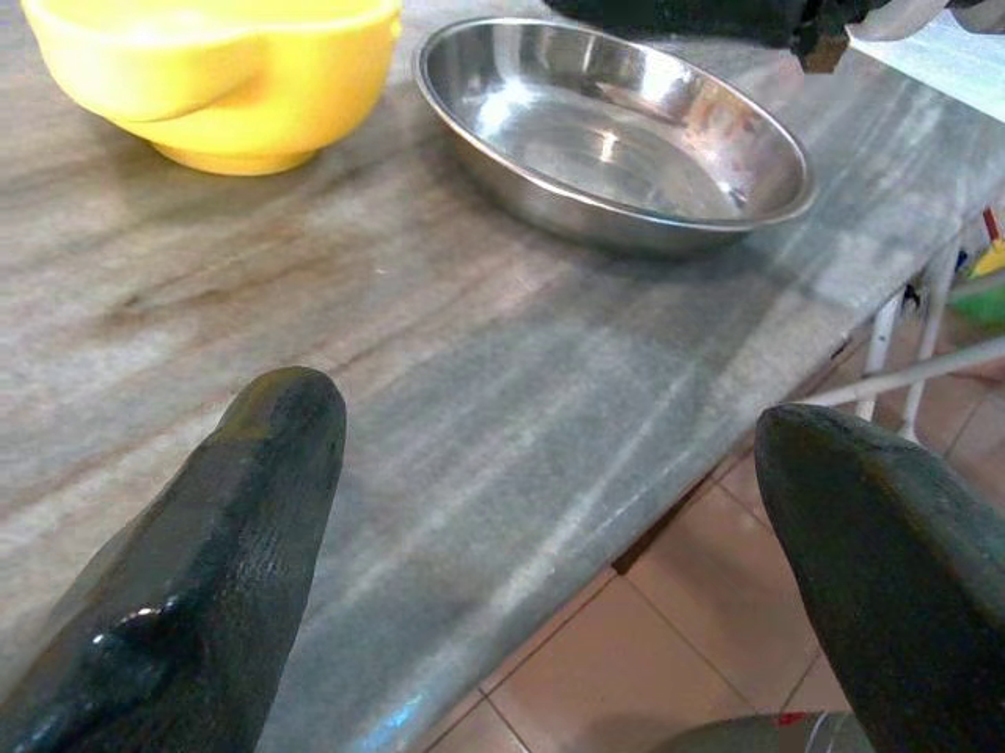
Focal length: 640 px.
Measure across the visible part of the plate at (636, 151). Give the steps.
Real span ~ 14.5 cm
Opposite edges: (418, 83), (810, 205)
Span in the image = sqrt((810 - 418)**2 + (205 - 83)**2) = 411 px
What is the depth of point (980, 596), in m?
0.059
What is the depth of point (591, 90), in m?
0.294
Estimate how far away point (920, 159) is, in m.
0.380
